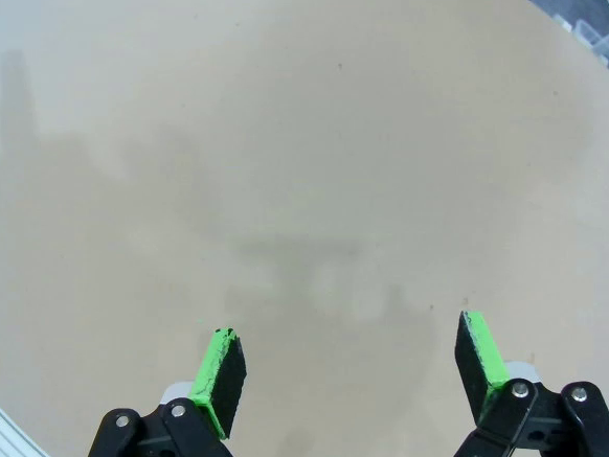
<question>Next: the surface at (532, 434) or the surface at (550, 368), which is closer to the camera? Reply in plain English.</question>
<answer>The surface at (532, 434), I think.</answer>
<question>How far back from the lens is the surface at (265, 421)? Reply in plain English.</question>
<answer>Roughly 22.9 centimetres from the viewpoint.</answer>
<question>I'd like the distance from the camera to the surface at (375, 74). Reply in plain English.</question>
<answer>27.9 centimetres from the camera.</answer>
